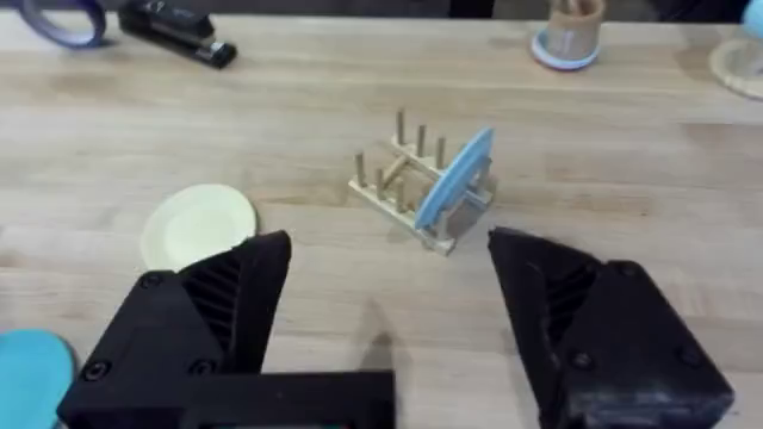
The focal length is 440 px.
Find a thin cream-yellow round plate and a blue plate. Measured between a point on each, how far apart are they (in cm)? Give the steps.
Thin cream-yellow round plate: at (203, 221), depth: about 45.8 cm
Blue plate: at (448, 188), depth: about 34.7 cm
Offset in the image plane: about 24.4 cm
Depth offset = 45.8 - 34.7 = 11.1 cm
Distance = sqrt(offset in the image plane^2 + depth offset^2) = sqrt(24.4^2 + 11.1^2) = 26.8 cm
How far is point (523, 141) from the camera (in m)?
0.495
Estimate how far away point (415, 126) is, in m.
0.512
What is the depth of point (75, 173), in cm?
49.9
